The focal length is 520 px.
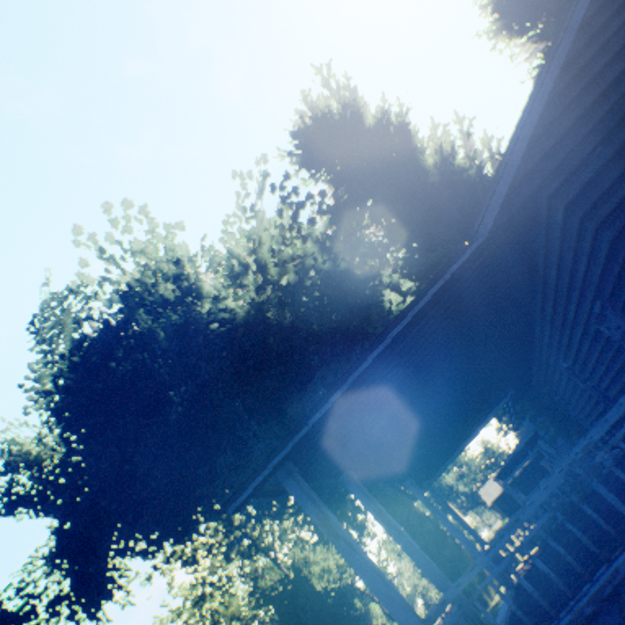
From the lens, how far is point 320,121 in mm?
24409

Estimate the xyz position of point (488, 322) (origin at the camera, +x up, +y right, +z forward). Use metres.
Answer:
(-0.18, 3.18, 9.05)

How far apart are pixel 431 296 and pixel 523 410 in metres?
14.9

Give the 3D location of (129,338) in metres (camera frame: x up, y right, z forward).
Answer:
(-1.43, -9.47, 28.81)

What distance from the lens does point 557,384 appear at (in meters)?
14.9

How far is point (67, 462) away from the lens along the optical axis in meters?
31.5

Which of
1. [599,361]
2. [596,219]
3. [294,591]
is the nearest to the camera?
[596,219]

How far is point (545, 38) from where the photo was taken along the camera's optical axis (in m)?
20.6

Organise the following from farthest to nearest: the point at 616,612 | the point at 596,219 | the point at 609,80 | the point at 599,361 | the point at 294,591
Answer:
the point at 294,591, the point at 599,361, the point at 609,80, the point at 596,219, the point at 616,612

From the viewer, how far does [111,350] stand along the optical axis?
2347 cm

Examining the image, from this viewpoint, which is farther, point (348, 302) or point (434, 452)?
point (348, 302)

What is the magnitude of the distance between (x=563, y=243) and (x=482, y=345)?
3.07m

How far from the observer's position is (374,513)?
27.9 feet

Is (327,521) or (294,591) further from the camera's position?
(294,591)

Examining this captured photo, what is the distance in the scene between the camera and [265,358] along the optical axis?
26.8 m

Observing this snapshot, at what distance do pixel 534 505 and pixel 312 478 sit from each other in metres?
27.3

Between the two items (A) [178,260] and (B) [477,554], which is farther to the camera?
(A) [178,260]

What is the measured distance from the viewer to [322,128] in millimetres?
22860

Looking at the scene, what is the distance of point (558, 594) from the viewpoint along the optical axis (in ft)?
22.1

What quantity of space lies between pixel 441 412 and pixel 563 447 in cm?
2927

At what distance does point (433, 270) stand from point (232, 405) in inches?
402

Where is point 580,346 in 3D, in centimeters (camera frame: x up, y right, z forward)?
(-73, 561, 1034)

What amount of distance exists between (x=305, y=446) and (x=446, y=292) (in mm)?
2739
